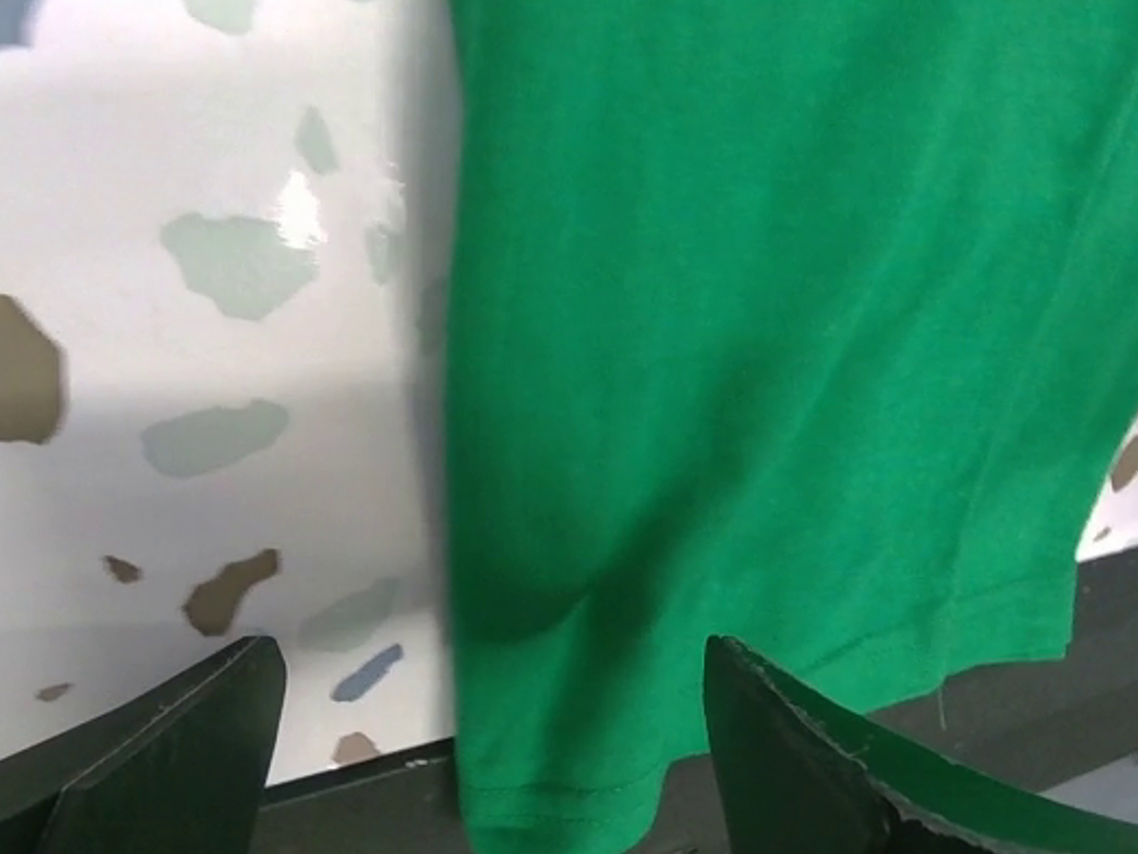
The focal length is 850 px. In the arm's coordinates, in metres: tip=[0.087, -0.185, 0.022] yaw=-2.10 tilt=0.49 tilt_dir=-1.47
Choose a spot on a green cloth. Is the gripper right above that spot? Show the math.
Green cloth: pixel (833, 264)
Going straight down, the gripper lands at: (465, 614)
Error right in the image: about 0.071 m
Error up in the image: about 0.058 m
Image right, in the arm's axes = (cos(yaw), sin(yaw)) = (cos(-2.10), sin(-2.10)) = (-0.505, -0.863)
Image up, in the arm's axes = (-sin(yaw), cos(yaw)) = (0.863, -0.505)
Move = error right * image right + error up * image up = 0.071 * (-0.505, -0.863) + 0.058 * (0.863, -0.505) = (0.014, -0.091) m
New position = tip + move = (0.087, -0.185) + (0.014, -0.091) = (0.101, -0.276) m
Distance to move = sqrt(0.014^2 + (-0.091)^2) = 0.092 m
Lined up (within 0.02 m)? 0.092 >= 0.02, so no
